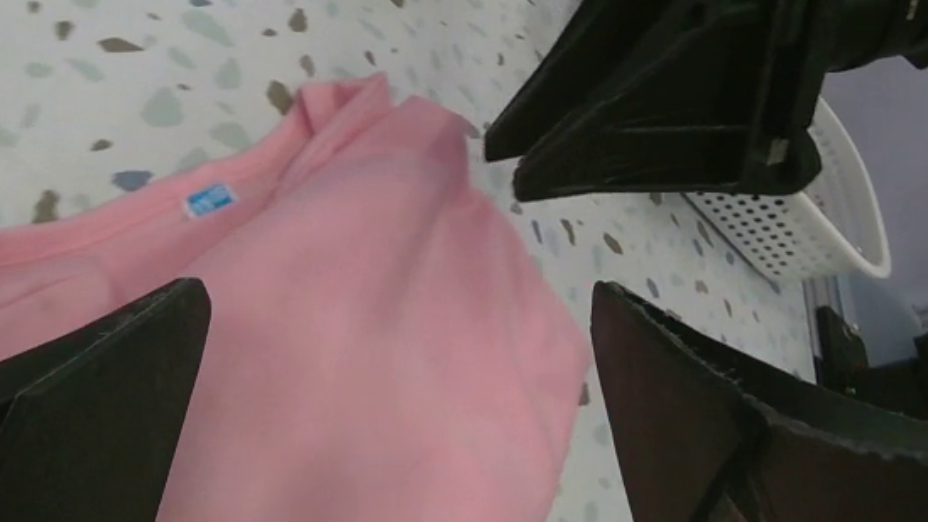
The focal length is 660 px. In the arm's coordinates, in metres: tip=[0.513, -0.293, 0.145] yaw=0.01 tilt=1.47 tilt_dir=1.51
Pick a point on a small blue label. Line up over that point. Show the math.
Small blue label: at (213, 196)
Going straight down, the gripper lands at: (240, 393)
Offset right in the picture ≈ -0.011 m
Offset up in the picture ≈ 0.092 m
Picture right, in the arm's axes = (cos(yaw), sin(yaw)) = (cos(0.01), sin(0.01)) = (1.000, 0.010)
Picture up, in the arm's axes = (-sin(yaw), cos(yaw)) = (-0.010, 1.000)
Move = offset right * picture right + offset up * picture up = -0.011 * (1.000, 0.010) + 0.092 * (-0.010, 1.000) = (-0.012, 0.092) m
Goal = tip + move = (0.513, -0.293) + (-0.012, 0.092) = (0.501, -0.201) m
Length of the move = sqrt((-0.012)^2 + 0.092^2) = 0.093 m
Lined up before moving (within 0.02 m)? 0.093 >= 0.02, so no
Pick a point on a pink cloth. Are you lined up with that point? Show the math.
Pink cloth: at (379, 423)
Going straight down, the gripper lands at: (240, 393)
Offset right in the picture ≈ 0.055 m
Offset up in the picture ≈ 0.000 m
Picture right, in the arm's axes = (cos(yaw), sin(yaw)) = (cos(0.01), sin(0.01)) = (1.000, 0.010)
Picture up, in the arm's axes = (-sin(yaw), cos(yaw)) = (-0.010, 1.000)
Move = offset right * picture right + offset up * picture up = 0.055 * (1.000, 0.010) + 0.000 * (-0.010, 1.000) = (0.055, 0.001) m
Goal = tip + move = (0.513, -0.293) + (0.055, 0.001) = (0.568, -0.292) m
Length of the move = sqrt(0.055^2 + 0.001^2) = 0.055 m
Lined up (within 0.02 m)? 0.055 >= 0.02, so no
